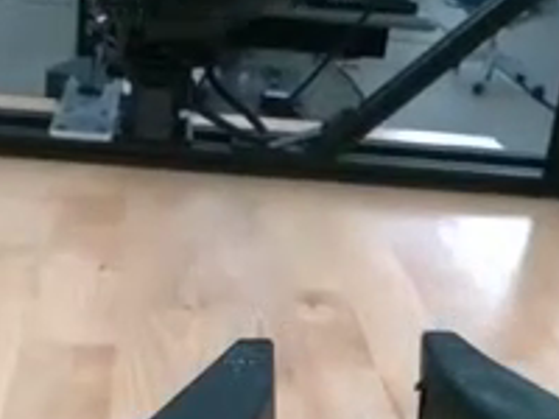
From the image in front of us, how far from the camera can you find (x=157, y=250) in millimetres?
603

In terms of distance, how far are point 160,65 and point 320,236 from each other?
20.7 centimetres

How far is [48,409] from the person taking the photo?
0.424m

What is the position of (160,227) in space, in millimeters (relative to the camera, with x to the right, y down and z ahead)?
(-85, 13, 640)

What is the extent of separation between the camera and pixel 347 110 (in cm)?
78.0

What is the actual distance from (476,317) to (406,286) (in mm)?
53

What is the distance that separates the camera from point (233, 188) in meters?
0.733

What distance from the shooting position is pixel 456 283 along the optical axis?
60.9 centimetres

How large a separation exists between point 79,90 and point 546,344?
0.486 m

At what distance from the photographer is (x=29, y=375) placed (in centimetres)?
44.7

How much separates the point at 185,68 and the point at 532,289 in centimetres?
32.9

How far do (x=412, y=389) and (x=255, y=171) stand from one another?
0.324 m

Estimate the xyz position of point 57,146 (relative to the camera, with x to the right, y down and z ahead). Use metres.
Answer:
(-0.182, -0.051, 0.735)

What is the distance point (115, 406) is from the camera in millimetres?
433

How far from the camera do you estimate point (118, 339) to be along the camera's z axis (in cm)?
48.9

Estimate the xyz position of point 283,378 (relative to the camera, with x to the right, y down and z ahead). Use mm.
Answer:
(2, 88, 474)

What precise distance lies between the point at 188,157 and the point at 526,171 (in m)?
0.302

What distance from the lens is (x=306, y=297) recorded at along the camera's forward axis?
1.849ft
